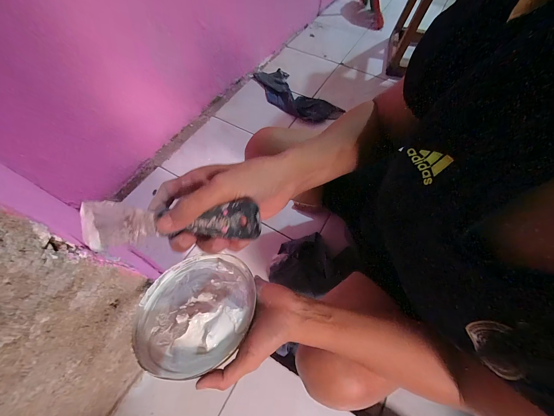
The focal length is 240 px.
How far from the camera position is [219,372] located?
0.786 feet

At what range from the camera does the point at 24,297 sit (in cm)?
19.9

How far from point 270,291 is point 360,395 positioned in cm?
17.0

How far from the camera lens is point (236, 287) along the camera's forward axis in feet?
1.006

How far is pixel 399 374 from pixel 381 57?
1.428m

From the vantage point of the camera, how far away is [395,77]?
1.126 m

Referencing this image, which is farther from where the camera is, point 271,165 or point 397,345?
point 397,345

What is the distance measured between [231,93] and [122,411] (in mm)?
1089

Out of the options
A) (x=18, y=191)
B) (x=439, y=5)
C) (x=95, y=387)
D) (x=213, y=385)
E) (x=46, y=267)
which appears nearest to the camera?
(x=46, y=267)

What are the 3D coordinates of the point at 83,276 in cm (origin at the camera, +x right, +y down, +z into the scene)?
(-19.6, 6.9, 24.2)

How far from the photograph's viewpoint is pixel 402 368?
273 mm

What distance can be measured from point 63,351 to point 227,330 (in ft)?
0.614

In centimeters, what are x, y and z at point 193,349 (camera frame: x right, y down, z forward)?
(-9.1, 15.4, 25.8)

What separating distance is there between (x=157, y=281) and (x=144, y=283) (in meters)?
0.032

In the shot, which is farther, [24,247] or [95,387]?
[95,387]

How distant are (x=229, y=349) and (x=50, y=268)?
0.181 meters

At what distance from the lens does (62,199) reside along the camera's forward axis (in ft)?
2.203

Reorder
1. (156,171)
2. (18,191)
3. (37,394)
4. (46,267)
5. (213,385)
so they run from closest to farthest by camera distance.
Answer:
(46,267) → (213,385) → (37,394) → (18,191) → (156,171)

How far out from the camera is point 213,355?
25.1 cm

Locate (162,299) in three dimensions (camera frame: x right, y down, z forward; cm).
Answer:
(-14.9, 12.0, 31.0)

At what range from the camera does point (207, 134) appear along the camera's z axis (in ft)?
2.970

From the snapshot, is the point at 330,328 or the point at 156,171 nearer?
the point at 330,328

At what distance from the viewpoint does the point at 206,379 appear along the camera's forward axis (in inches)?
9.30
